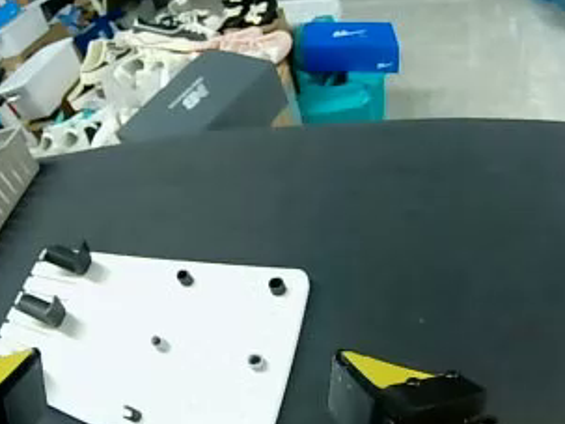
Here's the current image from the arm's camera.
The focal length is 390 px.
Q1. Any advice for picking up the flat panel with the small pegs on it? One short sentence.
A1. Grip it by a clear edge and keep it level so you don't knock the parts standing on it.

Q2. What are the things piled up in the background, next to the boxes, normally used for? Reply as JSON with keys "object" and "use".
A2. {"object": "shoes", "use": "worn on the feet for walking and protection"}

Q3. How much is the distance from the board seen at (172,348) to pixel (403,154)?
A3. 10.7 in

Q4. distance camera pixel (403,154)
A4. 14.6 in

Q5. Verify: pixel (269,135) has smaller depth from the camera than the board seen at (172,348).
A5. nope

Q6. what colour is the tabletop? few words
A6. dark grey, nearly black

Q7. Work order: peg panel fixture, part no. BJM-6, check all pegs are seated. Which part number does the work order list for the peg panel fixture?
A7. The work order lists part number BJM-6.

